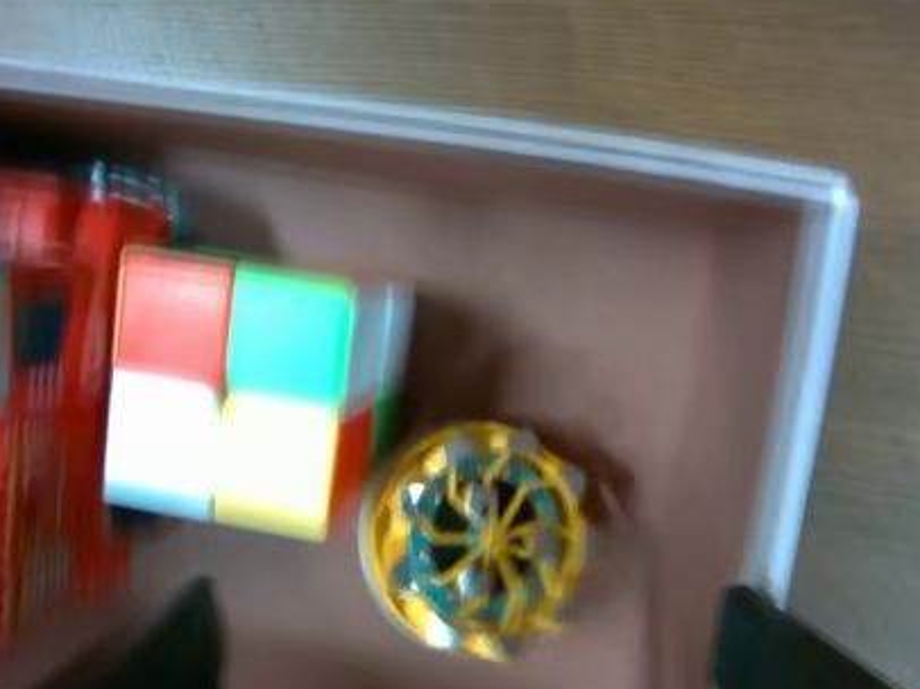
Where's the multicoloured puzzle cube at (259, 347) relative to you, gripper frame, all three ways? No need to be exact.
0.04 meters to the left; 0.01 meters up; 0.05 meters forward
